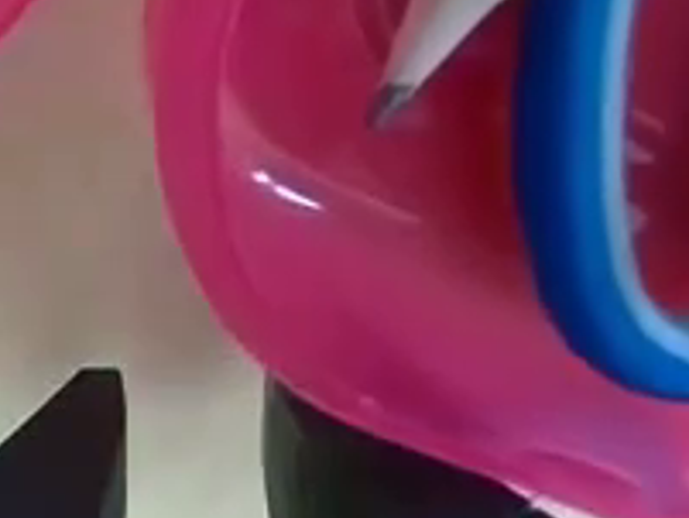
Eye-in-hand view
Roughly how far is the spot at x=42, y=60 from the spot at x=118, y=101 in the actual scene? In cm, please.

1 centimetre.

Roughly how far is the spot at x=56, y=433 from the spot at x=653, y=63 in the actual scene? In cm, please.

7 centimetres.

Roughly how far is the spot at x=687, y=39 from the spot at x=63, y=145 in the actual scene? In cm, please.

6 centimetres.

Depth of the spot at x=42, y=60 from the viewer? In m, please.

0.11 metres.

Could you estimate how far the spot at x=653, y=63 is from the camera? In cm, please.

12 centimetres.

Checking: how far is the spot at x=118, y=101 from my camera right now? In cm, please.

11 centimetres.

